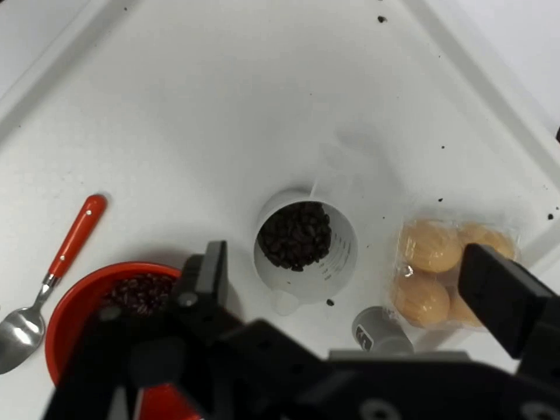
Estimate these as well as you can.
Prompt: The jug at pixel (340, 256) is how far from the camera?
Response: 400 millimetres.

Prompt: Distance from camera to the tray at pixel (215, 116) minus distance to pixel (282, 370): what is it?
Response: 300 millimetres.

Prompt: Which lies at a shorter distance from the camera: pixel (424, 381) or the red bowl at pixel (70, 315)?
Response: Pixel (424, 381).

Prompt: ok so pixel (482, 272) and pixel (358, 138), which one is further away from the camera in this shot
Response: Pixel (358, 138).

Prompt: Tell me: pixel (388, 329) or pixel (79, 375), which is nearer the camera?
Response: Pixel (79, 375).

